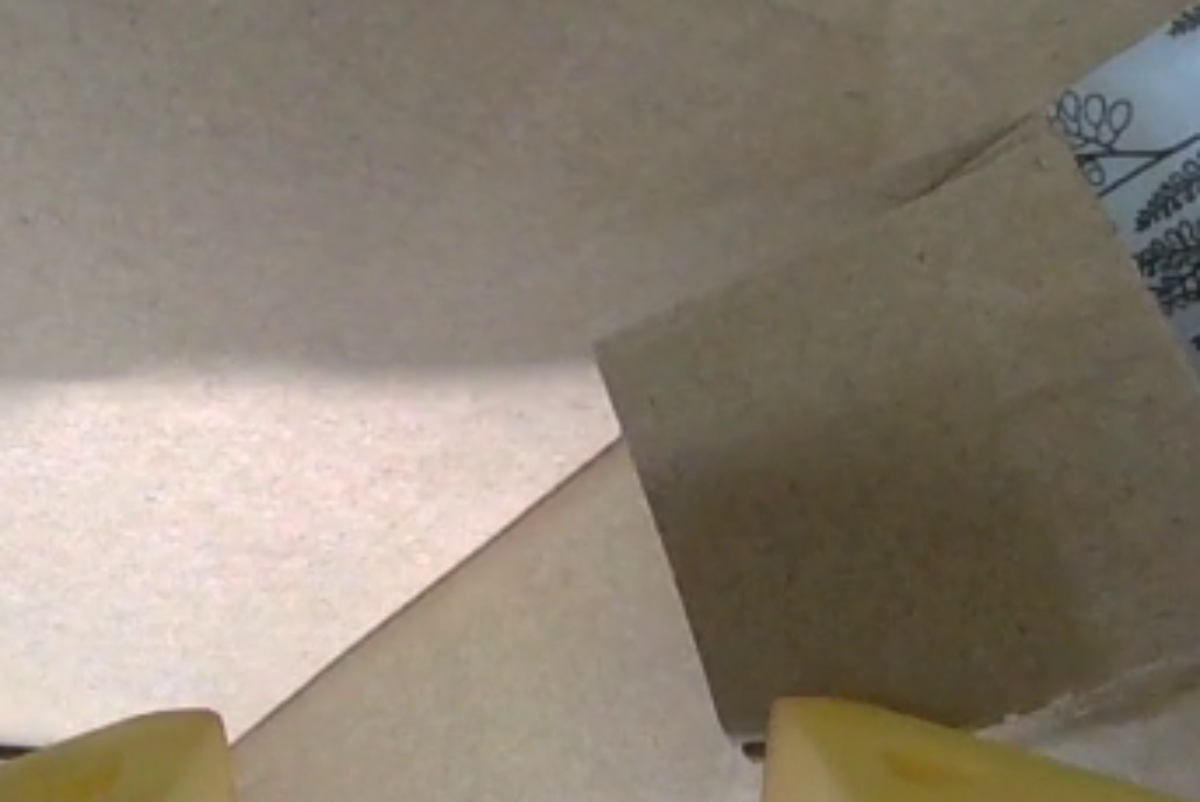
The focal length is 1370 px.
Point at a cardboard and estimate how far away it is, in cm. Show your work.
Pixel: (949, 488)
Endpoints: (689, 614), (1185, 364)
Apparent size = sqrt((1185 - 689)^2 + (614 - 364)^2) = 555 px
Real size ≈ 4.0 cm
Distance = focal length * real size / apparent size = 1370 * 4.0 / 555 = 9.9 cm
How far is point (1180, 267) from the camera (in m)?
0.113
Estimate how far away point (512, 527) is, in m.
0.147
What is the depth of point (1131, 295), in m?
0.090
